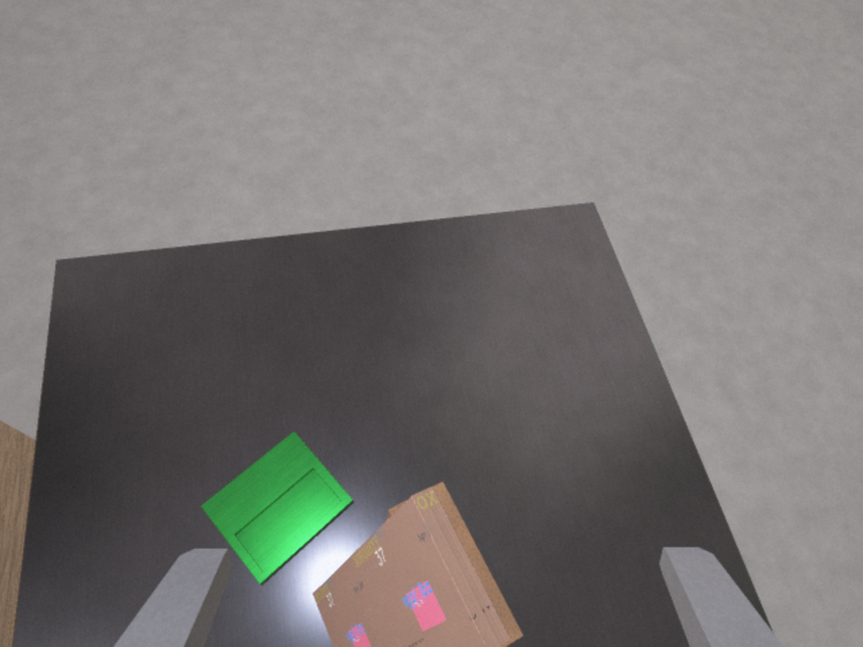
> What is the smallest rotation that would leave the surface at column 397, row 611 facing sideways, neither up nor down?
20°.
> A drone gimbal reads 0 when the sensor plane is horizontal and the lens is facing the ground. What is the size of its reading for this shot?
29°.
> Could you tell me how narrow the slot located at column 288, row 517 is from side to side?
4.2 cm.
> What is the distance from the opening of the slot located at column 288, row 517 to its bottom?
0.7 cm.
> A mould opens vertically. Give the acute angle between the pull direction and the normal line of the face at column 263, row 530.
0°.
